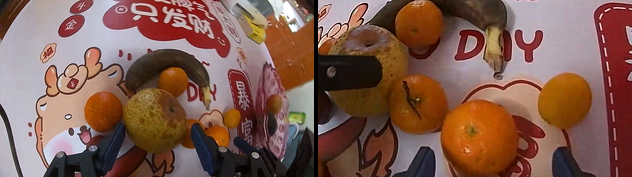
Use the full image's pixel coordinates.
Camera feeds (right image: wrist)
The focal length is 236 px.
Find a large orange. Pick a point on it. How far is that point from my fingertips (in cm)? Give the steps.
Where the fingertips would meet: at (495, 154), depth ≈ 12.9 cm
Large orange: at (478, 138), depth ≈ 12.1 cm
Forward = object depth - fingertip depth = 12.1 - 12.9 = -0.8 cm
Right of the fingertips ≈ -0.9 cm
Down from the fingertips ≈ -1.1 cm
Total distance = √(forward² + right² + down²) = √((-0.8)² + (-0.9)² + (-1.1)²) = 1.6 cm
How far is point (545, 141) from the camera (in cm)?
14.8
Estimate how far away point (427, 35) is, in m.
0.177
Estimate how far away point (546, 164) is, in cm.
14.2
